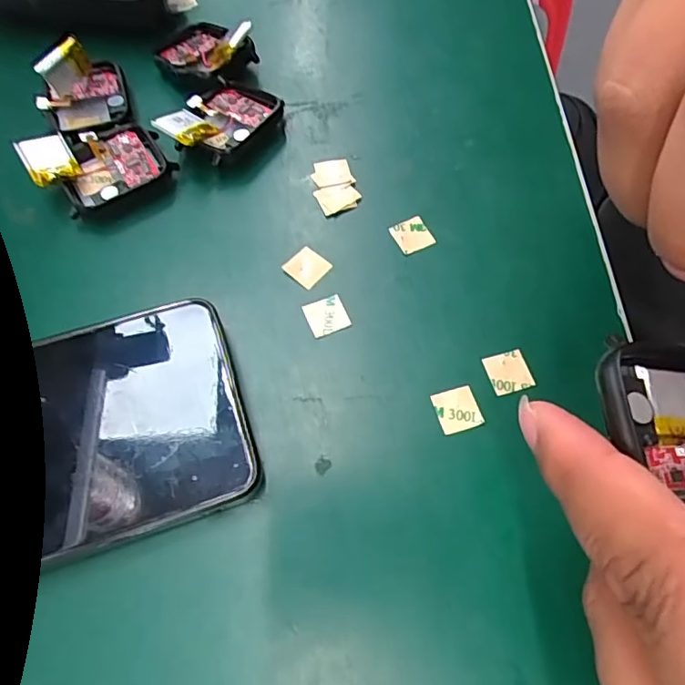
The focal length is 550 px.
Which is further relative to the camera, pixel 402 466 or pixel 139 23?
pixel 139 23

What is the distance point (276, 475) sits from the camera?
192 mm

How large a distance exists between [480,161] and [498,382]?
108 mm

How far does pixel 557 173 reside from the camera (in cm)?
24.8

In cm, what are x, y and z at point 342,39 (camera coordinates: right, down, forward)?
(0.0, -15.7, 28.6)

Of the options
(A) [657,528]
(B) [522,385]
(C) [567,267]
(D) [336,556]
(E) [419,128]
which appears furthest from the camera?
(E) [419,128]

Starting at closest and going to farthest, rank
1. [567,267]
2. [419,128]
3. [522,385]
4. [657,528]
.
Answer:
[657,528], [522,385], [567,267], [419,128]

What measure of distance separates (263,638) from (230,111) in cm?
21.6

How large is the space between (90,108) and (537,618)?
0.924 ft

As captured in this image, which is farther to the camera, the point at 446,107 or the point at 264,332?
the point at 446,107

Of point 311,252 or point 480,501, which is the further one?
point 311,252

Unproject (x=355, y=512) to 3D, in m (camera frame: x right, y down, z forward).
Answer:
(0.005, 0.058, 0.188)

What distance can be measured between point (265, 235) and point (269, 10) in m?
0.146

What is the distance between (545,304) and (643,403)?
0.104 m

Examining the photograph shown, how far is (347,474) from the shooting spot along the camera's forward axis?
0.633 ft

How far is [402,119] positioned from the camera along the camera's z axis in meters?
0.261

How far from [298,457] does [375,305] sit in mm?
67

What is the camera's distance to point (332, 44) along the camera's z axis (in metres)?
0.286

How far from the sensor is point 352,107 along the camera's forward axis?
0.869 feet

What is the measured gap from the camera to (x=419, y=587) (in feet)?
0.585

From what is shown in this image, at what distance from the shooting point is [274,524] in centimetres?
18.6

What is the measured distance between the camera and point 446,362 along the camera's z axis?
0.209 m

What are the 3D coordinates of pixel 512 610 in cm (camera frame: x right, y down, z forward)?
(5.4, 8.4, 17.3)
